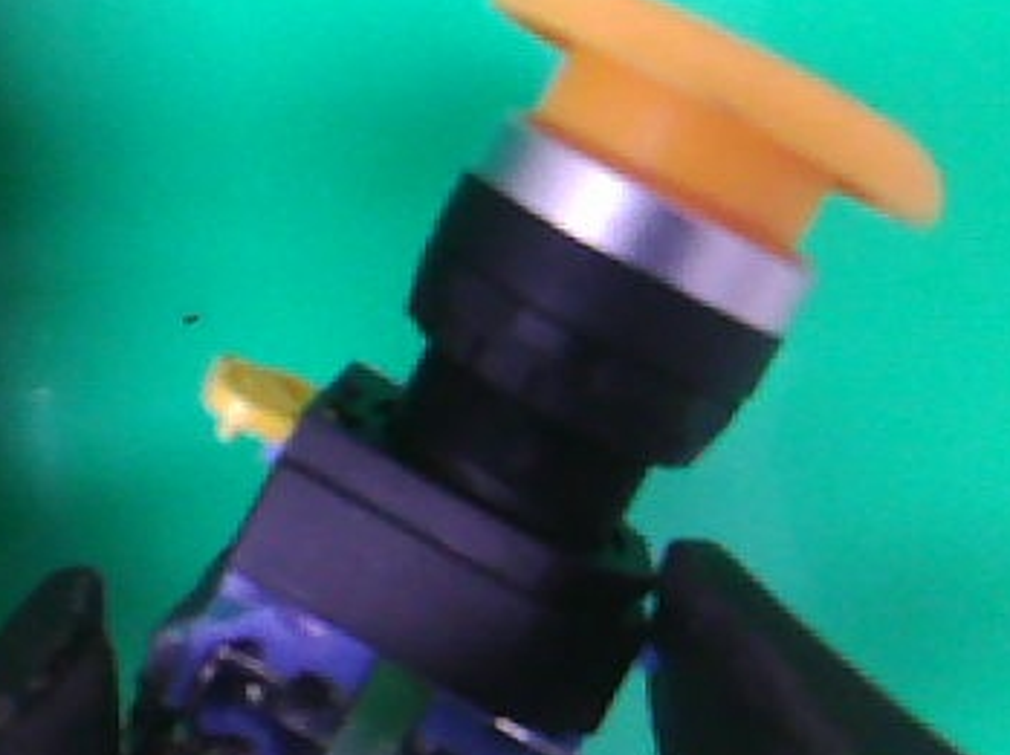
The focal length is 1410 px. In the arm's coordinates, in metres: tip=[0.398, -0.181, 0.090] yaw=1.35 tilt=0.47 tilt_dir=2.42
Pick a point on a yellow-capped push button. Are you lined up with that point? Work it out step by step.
Yellow-capped push button: at (698, 111)
Where the gripper would land: (398, 667)
Gap right in the image ≈ 0.017 m
Gap up in the image ≈ 0.043 m
Image right, in the arm's axes = (cos(yaw), sin(yaw)) = (cos(1.35), sin(1.35)) = (0.219, 0.976)
Image up, in the arm's axes = (-sin(yaw), cos(yaw)) = (-0.976, 0.219)
Move = gap right × image right + gap up × image up = 0.017 × (0.219, 0.976) + 0.043 × (-0.976, 0.219) = (-0.038, 0.026) m
New position = tip + move = (0.398, -0.181) + (-0.038, 0.026) = (0.360, -0.155) m
Length of the move = √((-0.038)² + 0.026²) = 0.046 m
Lined up (within 0.02 m)? 0.046 ≥ 0.02, so no
